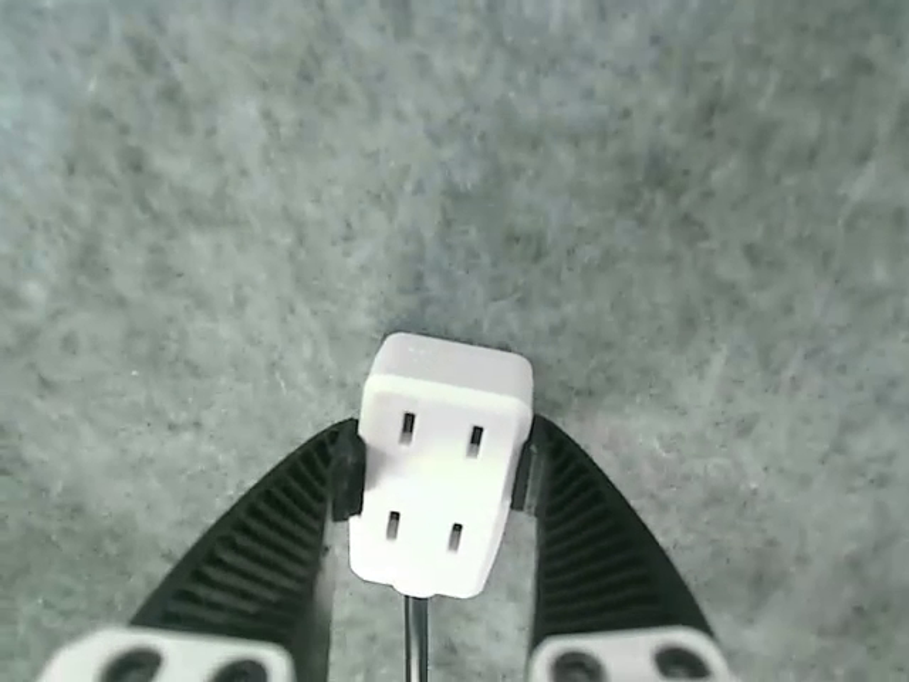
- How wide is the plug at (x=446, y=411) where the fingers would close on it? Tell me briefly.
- 1.1 inches wide.
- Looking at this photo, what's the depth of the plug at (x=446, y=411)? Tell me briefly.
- Somewhere near 4.3 inches.
